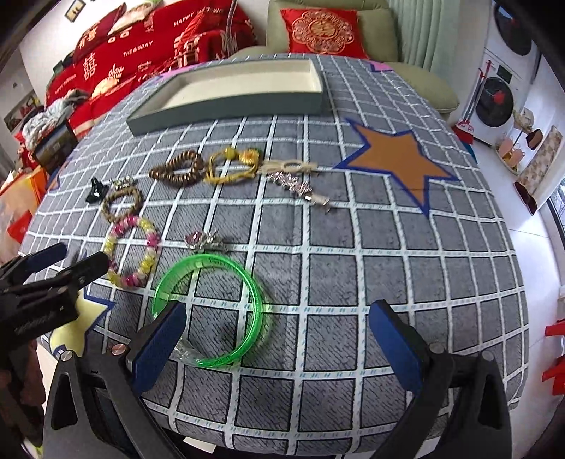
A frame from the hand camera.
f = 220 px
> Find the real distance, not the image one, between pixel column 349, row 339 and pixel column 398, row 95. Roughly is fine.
42 cm.
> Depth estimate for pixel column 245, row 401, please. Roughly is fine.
11 cm.
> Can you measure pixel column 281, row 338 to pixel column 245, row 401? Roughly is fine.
5 cm.
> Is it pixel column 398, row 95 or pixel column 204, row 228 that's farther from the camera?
Pixel column 398, row 95.
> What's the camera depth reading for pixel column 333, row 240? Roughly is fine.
16 cm.
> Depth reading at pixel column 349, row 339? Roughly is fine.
12 cm.
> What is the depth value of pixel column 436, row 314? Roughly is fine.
12 cm.
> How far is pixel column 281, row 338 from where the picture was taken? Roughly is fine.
13 cm.
